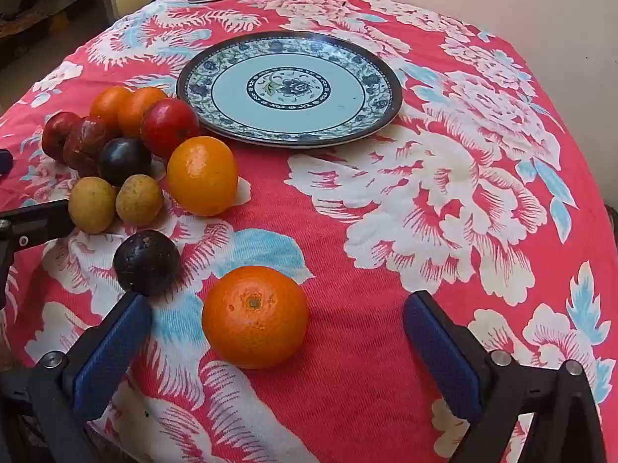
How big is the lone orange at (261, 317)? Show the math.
Actual span: about 3.3 cm
Edge pixels: (201, 317), (309, 317)
Span in the image = 309 - 201 = 108 px
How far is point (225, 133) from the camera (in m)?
0.15
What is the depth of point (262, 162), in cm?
15.8
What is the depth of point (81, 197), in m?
0.12
